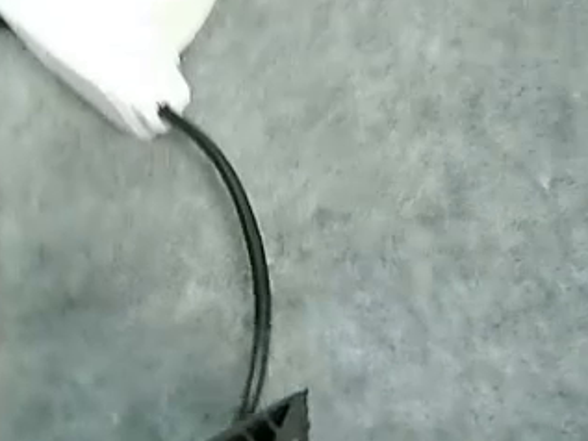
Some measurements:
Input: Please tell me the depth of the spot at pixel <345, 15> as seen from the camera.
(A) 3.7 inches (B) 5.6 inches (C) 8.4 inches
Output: C
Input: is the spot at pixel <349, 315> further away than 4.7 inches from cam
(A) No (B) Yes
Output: B
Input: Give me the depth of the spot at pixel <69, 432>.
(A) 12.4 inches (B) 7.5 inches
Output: B
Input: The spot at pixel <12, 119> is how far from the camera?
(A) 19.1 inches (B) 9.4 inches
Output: B
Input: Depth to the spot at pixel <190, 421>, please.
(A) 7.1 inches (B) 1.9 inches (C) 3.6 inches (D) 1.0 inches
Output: A
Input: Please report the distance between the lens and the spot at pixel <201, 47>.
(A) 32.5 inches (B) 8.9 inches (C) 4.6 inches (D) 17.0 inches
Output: B
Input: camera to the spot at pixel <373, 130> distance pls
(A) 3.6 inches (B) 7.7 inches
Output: B
